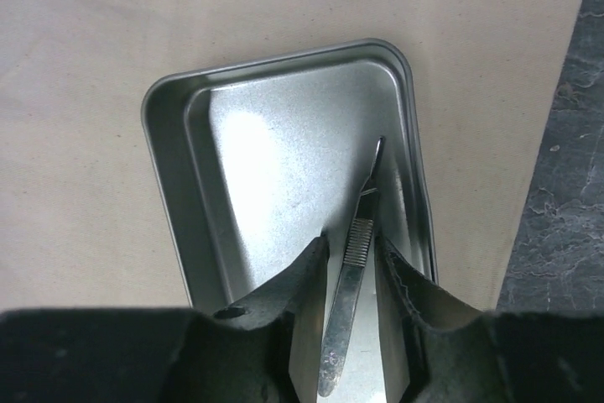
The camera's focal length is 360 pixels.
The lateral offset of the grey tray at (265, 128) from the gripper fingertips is three centimetres left.
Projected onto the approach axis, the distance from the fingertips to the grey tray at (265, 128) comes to three centimetres.
